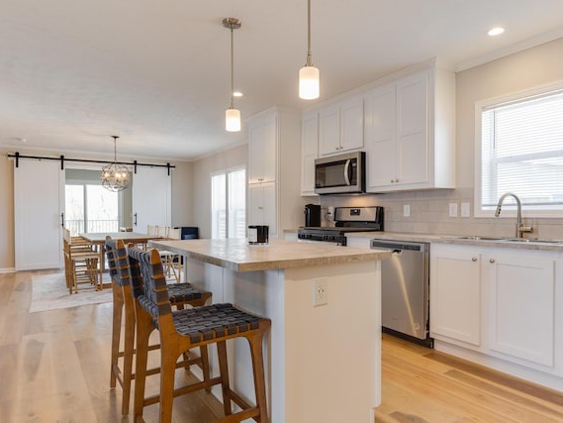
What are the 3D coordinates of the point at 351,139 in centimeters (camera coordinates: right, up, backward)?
(74, 76, -397)

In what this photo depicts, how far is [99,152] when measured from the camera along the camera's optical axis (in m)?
7.71

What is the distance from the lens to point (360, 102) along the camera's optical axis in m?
3.86

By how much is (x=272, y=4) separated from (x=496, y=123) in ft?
6.60

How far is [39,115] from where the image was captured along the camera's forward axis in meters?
4.85

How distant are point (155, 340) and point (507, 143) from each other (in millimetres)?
3316

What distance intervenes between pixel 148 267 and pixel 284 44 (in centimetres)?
207

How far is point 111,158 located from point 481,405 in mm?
7756

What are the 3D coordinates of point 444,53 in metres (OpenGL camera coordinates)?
(1.31, 1.26, -3.03)

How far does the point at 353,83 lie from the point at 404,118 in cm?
65

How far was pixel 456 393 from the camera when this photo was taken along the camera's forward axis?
2.28m

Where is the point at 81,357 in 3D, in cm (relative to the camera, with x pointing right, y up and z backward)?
(-151, -110, -292)

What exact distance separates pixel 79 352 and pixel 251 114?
10.5 ft

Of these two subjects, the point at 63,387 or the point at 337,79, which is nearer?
the point at 63,387

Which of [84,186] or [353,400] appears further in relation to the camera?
[84,186]

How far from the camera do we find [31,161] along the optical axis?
7135mm

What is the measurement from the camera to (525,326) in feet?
7.89

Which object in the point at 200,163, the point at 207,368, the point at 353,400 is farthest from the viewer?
the point at 200,163

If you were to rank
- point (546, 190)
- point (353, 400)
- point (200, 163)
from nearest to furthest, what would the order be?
point (353, 400), point (546, 190), point (200, 163)

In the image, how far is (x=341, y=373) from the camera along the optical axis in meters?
1.77

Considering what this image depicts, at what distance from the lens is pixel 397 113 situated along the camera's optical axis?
3.48 meters

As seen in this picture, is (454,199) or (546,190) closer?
(546,190)

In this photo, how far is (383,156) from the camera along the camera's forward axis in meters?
3.64
